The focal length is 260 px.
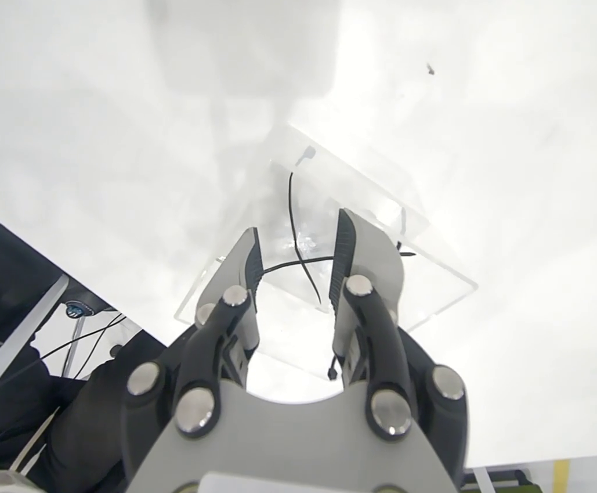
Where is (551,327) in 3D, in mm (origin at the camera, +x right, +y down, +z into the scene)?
(166, 52, 176)

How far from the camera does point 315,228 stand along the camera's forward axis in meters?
0.140

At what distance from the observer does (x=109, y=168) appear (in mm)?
125

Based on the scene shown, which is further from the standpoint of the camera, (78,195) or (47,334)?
(47,334)

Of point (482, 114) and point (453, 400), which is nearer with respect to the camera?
point (453, 400)

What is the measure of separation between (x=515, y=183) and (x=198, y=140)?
14.8cm

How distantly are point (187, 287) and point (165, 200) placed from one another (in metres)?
0.065

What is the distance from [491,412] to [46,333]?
157.2 cm

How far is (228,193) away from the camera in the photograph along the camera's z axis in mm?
130

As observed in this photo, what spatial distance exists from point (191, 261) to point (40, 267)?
0.536 meters

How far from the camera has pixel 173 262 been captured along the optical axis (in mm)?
161

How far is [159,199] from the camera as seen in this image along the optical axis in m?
0.134

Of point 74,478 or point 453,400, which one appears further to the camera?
point 74,478

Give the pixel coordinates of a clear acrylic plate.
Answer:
(442,277)

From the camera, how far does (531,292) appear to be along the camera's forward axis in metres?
0.159

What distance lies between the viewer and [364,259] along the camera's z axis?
9.4cm

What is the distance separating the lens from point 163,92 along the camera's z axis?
0.339ft

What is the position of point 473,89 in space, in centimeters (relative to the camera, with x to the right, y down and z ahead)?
(6.8, -6.2, 9.7)
